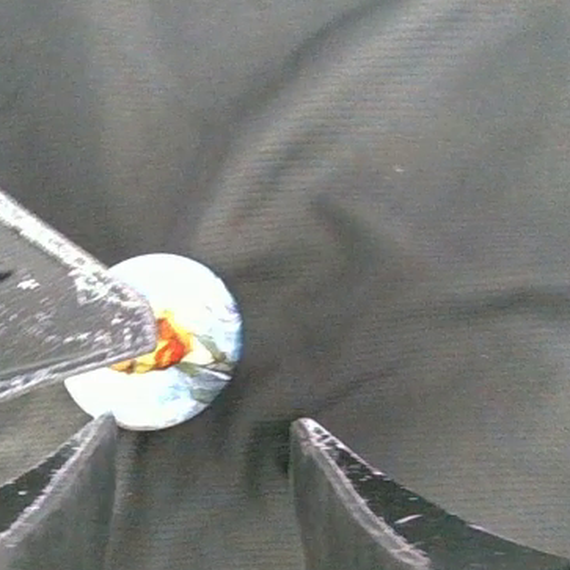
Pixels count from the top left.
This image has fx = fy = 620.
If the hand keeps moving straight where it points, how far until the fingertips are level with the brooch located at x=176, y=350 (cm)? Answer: 1.7 centimetres.
